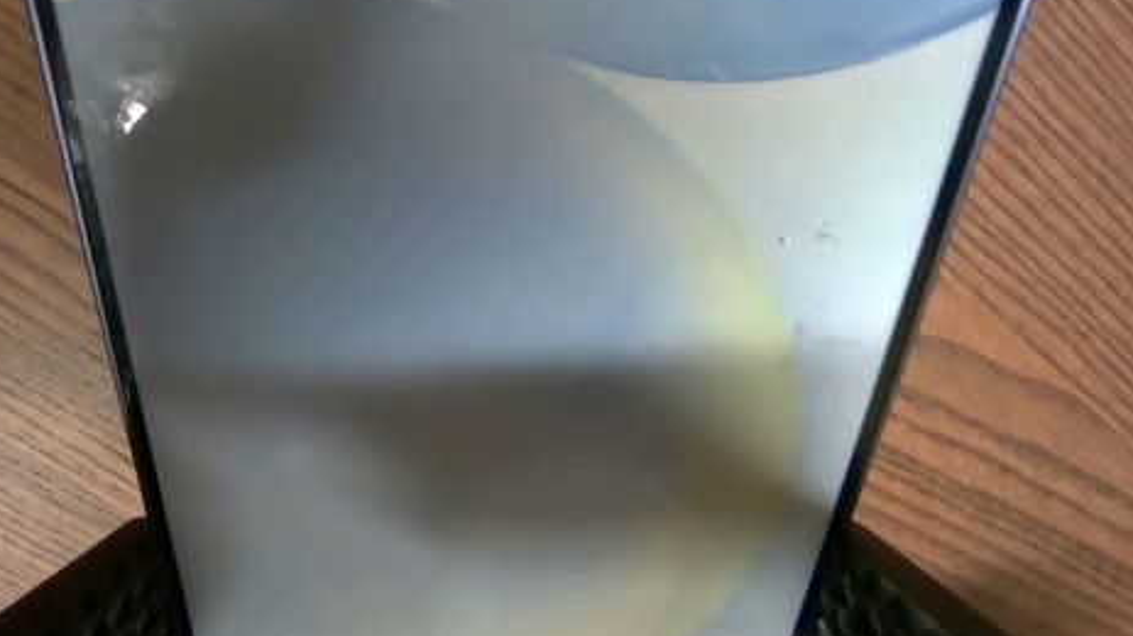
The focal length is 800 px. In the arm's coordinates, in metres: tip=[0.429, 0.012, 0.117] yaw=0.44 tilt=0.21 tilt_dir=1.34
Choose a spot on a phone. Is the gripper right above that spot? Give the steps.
Phone: at (495, 214)
Going straight down, the gripper lands at: (463, 568)
Gap right in the image ~ 0.000 m
Gap up in the image ~ 0.047 m
Image right, in the arm's axes = (cos(yaw), sin(yaw)) = (cos(0.44), sin(0.44)) = (0.905, 0.426)
Image up, in the arm's axes = (-sin(yaw), cos(yaw)) = (-0.426, 0.905)
Move = gap right * image right + gap up * image up = 0.000 * (0.905, 0.426) + 0.047 * (-0.426, 0.905) = (-0.020, 0.043) m
Goal = tip + move = (0.429, 0.012) + (-0.020, 0.043) = (0.409, 0.055) m
Length of the move = sqrt((-0.020)**2 + 0.043**2) = 0.047 m
Lined up (within 0.02 m)? 0.047 >= 0.02, so no
